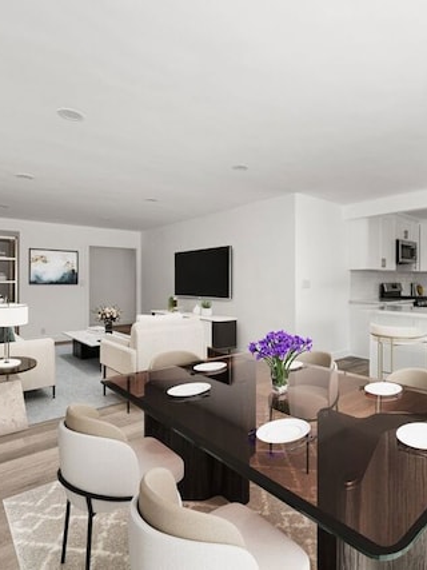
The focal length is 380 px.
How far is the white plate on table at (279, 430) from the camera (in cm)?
139.6
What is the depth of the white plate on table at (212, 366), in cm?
241.0
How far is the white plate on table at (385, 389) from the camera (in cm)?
188.4
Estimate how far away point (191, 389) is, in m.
1.903
